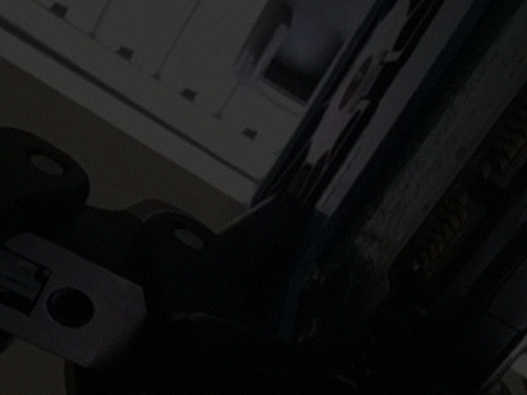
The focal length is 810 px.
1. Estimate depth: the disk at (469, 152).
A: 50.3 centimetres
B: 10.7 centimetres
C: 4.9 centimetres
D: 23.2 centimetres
B
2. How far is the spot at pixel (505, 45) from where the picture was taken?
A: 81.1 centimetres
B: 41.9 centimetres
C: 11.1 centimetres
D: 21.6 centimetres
C
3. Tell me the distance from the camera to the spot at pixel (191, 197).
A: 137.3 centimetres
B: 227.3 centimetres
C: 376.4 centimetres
A
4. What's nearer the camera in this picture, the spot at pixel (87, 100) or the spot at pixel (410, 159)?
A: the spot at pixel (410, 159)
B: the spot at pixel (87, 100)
A
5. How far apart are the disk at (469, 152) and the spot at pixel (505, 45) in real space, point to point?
1.7 centimetres
